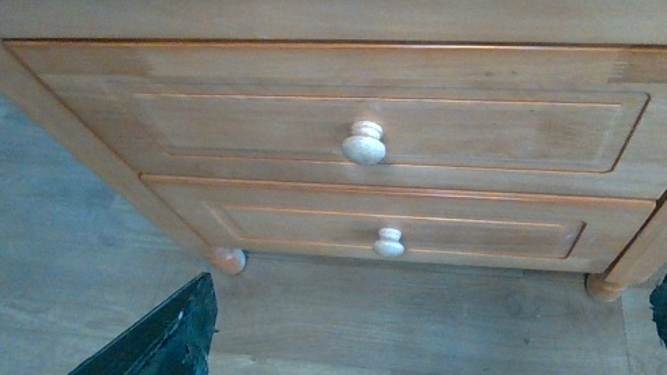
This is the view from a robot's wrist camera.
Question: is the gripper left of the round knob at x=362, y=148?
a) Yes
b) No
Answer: b

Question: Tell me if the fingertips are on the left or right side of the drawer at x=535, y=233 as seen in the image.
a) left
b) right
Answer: a

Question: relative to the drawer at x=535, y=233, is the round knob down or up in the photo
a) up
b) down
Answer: a

